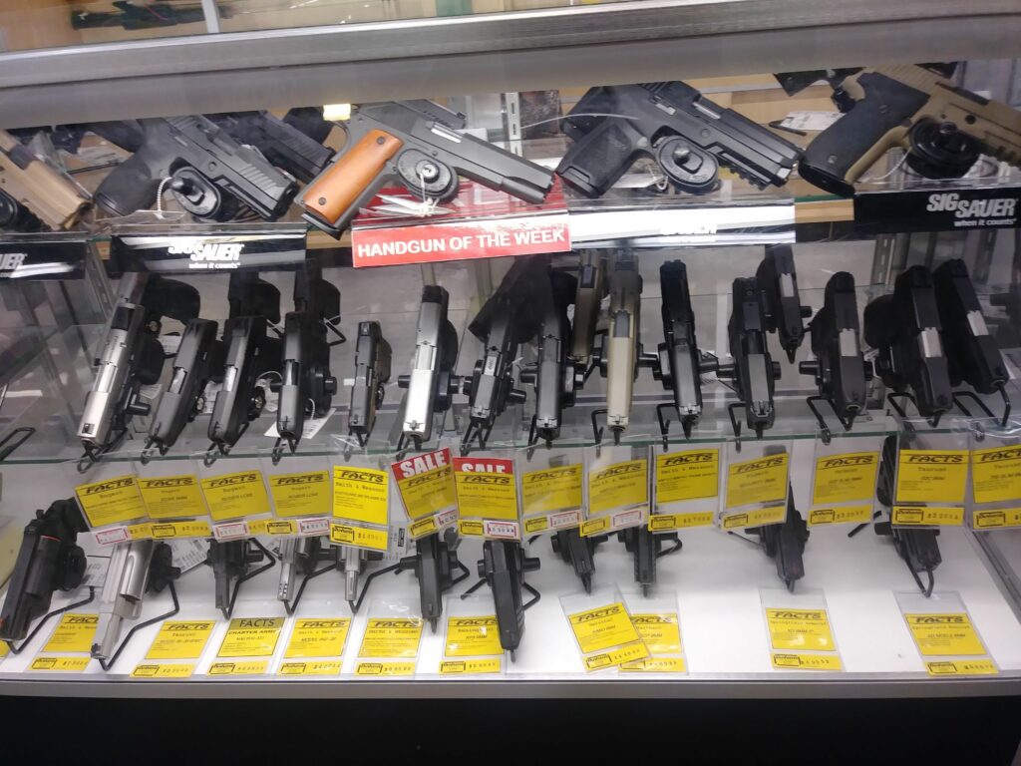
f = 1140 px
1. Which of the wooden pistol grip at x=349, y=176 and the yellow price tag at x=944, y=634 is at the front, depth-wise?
The wooden pistol grip.
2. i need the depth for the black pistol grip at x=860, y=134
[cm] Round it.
94 cm.
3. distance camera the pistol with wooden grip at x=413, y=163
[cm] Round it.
95 cm.
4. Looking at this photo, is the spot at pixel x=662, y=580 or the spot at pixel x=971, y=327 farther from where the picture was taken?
The spot at pixel x=662, y=580.
